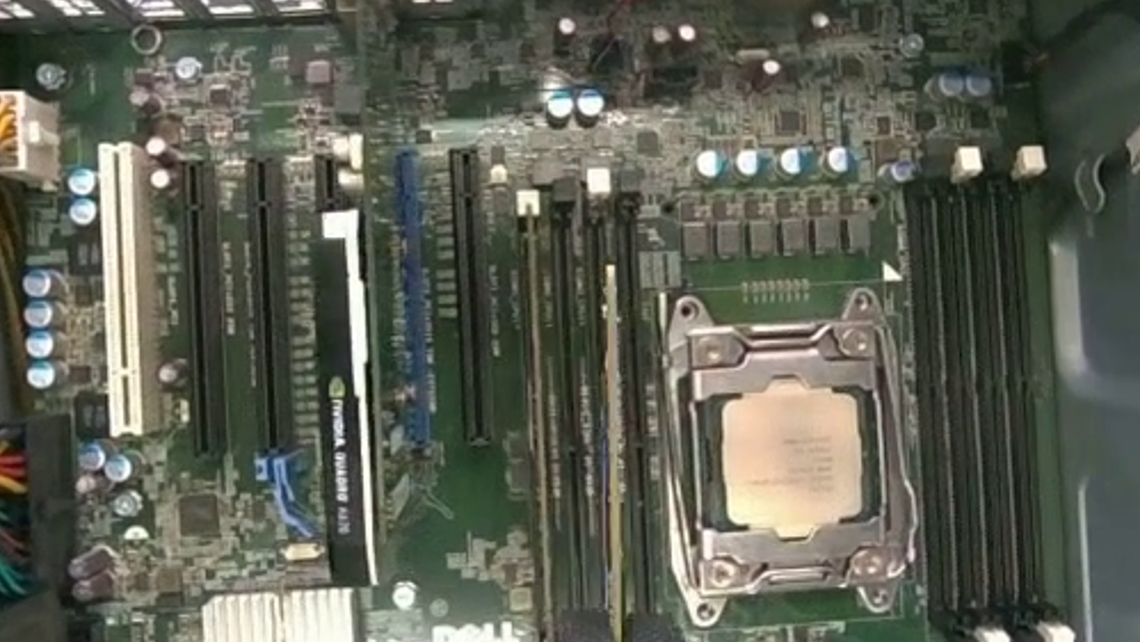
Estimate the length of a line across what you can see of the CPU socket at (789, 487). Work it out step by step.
Real size ≈ 8.3 cm
Endpoints: (778, 325), (797, 590)
Apparent size = √((797 - 778)² + (590 - 325)²) = 266 px
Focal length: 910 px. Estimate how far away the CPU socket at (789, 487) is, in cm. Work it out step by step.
Distance from the camera = focal length × real size / apparent size = 910 × 8.3 / 266 = 28.4 cm
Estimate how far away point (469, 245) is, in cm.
27.4
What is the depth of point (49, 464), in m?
0.258
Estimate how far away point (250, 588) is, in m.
0.276
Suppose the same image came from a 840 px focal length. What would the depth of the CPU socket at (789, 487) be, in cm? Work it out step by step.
Distance from the camera = focal length × real size / apparent size = 840 × 8.3 / 266 = 26.2 cm
